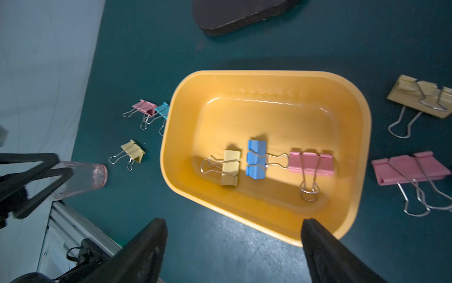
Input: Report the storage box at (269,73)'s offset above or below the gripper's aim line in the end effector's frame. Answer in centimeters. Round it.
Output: The up/down move of the end effector in its own frame that lines it up with the storage box at (269,73) is 7 centimeters up.
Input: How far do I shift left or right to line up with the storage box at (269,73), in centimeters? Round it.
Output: Roughly 5 centimeters right for the storage box at (269,73).
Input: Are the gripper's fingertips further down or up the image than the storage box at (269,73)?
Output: In the image, the gripper's fingertips appear further down.
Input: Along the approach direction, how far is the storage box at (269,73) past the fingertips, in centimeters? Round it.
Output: I'd say 14 centimeters.
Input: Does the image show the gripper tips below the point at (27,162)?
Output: Yes.
